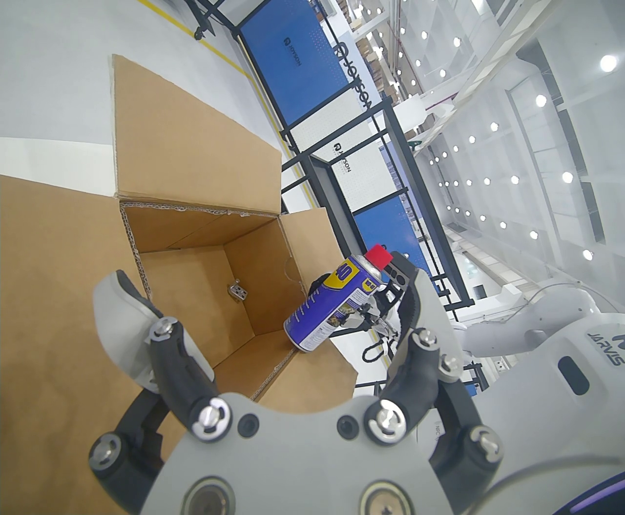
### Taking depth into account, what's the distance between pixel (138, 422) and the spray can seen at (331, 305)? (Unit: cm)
~24.1 cm

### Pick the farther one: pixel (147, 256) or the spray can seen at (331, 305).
pixel (147, 256)

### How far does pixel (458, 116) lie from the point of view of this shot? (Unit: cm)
~476.1 cm

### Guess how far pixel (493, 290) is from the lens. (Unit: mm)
~4877 mm

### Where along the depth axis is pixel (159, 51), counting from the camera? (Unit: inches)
~60.2 in

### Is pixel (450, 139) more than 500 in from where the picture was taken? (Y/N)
N

